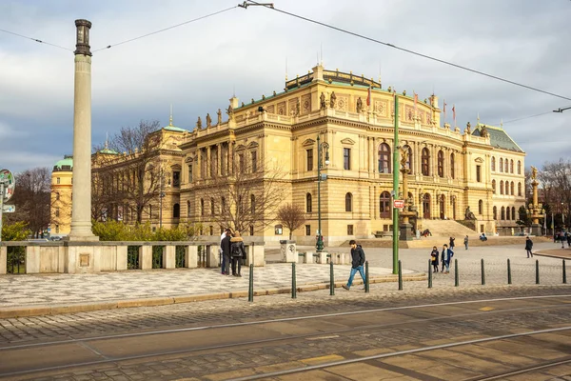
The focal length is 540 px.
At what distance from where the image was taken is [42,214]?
75875 millimetres

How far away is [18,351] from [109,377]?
7.86 ft

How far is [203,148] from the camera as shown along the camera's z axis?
7669 cm

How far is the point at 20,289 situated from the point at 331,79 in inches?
2405

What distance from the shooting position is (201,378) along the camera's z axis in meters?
6.94

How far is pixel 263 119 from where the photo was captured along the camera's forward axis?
6512 cm

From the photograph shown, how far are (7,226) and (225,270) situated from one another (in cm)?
989

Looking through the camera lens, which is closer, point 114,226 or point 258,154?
point 114,226

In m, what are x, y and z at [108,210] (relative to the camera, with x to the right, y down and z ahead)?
(-17.24, 1.90, 52.62)

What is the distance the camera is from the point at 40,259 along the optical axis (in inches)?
813

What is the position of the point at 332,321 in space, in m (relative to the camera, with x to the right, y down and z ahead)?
(1.01, 2.80, 11.52)

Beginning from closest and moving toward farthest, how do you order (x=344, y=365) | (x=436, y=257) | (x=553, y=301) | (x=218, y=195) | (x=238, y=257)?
(x=344, y=365), (x=553, y=301), (x=238, y=257), (x=436, y=257), (x=218, y=195)

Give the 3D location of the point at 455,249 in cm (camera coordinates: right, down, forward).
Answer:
(1578, 544, 5006)

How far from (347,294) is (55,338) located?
9572 mm

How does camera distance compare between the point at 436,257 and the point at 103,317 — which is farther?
the point at 436,257

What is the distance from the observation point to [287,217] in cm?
5800

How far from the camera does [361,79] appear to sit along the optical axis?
7912 centimetres

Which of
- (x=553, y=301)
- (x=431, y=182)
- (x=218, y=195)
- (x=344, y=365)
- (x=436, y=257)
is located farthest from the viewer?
(x=431, y=182)

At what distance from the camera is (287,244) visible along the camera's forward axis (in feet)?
101

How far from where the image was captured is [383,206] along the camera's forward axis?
6788cm

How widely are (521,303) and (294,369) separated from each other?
32.2ft

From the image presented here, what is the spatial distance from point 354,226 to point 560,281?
1612 inches
